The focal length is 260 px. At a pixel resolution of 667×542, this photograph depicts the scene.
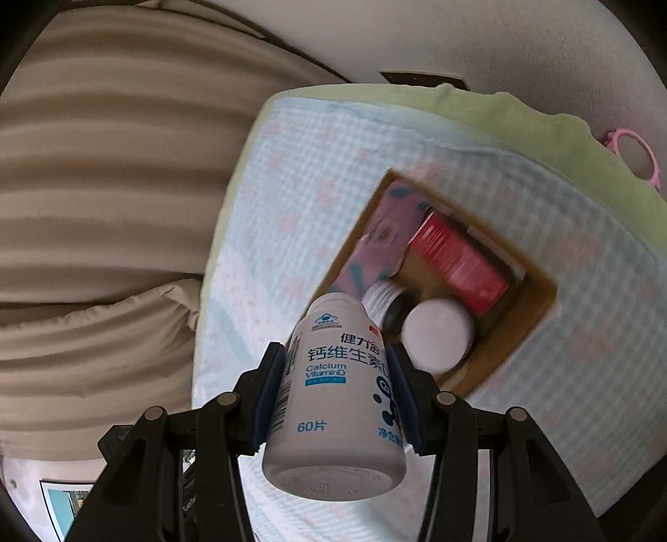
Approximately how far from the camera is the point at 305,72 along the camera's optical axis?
1.741 feet

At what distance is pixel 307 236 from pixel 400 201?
205mm

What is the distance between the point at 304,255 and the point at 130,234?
1.961 ft

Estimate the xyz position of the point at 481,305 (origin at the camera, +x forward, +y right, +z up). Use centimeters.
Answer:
(19.3, 12.7, -1.9)

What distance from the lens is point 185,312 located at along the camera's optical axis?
0.822m

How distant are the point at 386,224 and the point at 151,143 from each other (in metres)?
0.689

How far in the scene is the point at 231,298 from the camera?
0.592m

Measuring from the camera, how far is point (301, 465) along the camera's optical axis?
0.063 m

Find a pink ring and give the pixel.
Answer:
(633, 154)

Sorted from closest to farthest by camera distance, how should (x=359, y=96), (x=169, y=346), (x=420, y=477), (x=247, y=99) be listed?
1. (x=420, y=477)
2. (x=359, y=96)
3. (x=247, y=99)
4. (x=169, y=346)

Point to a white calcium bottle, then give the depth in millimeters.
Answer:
[337,395], 80 millimeters

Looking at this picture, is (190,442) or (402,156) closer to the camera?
(190,442)

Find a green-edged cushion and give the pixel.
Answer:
(542, 121)

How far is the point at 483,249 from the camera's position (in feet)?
0.654

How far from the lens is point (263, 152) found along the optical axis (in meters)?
0.491

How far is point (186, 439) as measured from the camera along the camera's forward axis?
6.0 centimetres

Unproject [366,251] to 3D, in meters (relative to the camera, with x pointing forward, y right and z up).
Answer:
(0.240, 0.031, 0.031)

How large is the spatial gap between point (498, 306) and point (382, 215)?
14.2 centimetres

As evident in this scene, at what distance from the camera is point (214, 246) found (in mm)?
691

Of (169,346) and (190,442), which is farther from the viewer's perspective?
(169,346)

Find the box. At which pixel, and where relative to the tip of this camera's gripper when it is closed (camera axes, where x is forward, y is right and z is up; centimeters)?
(537, 308), offset (-0.6, 12.8, 2.1)
